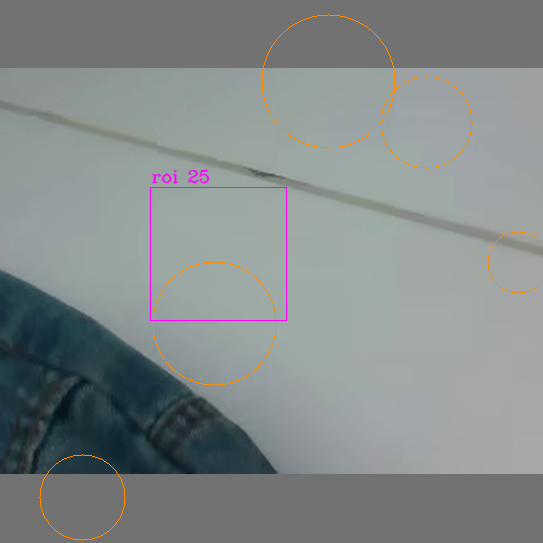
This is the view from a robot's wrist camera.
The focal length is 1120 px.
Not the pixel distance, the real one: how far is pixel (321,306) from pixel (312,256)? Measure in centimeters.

roughly 2.7 cm

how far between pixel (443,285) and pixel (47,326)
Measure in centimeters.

That's roughly 13.8 cm.

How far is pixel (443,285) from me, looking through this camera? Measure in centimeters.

Looks like 40.0 cm.

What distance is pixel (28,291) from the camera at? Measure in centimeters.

38.2 cm, roughly.

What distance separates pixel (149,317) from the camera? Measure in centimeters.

It's roughly 39.9 cm from the lens.

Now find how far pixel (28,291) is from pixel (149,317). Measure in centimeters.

Just about 4.5 cm.

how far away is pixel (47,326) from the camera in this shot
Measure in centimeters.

That's 36.9 cm.

